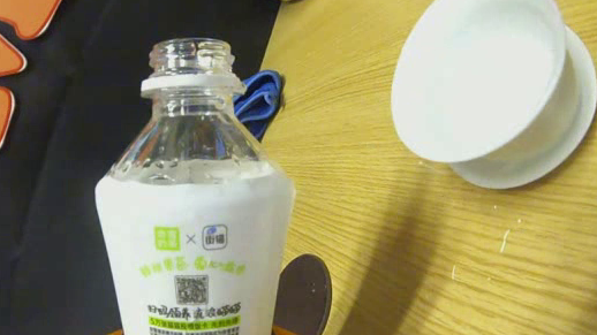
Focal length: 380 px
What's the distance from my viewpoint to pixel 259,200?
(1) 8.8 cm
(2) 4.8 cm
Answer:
(1) 8.8 cm
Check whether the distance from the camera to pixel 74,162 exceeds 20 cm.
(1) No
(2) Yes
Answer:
(2) Yes
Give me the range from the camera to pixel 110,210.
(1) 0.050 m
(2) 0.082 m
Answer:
(2) 0.082 m
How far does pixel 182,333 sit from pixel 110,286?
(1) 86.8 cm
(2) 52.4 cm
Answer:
(2) 52.4 cm
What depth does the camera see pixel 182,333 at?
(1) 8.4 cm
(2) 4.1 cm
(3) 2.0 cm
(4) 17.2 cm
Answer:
(1) 8.4 cm
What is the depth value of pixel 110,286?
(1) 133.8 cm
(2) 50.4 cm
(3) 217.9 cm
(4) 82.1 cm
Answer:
(2) 50.4 cm
